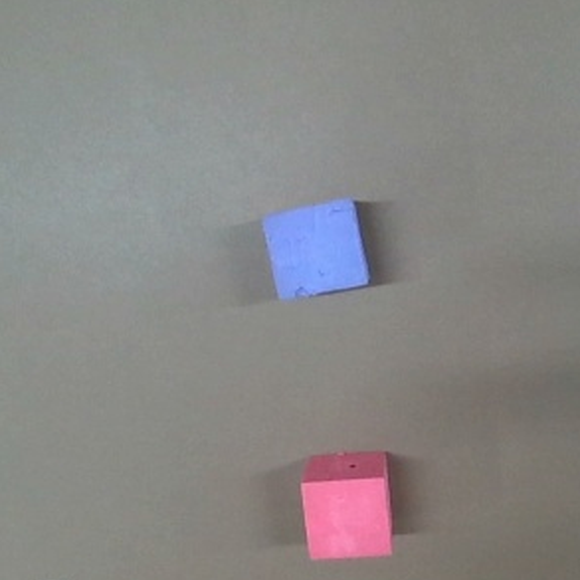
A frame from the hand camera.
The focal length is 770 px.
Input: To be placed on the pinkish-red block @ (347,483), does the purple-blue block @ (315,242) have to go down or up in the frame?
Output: down
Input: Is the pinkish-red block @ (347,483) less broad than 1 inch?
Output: no
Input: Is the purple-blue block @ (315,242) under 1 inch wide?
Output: no
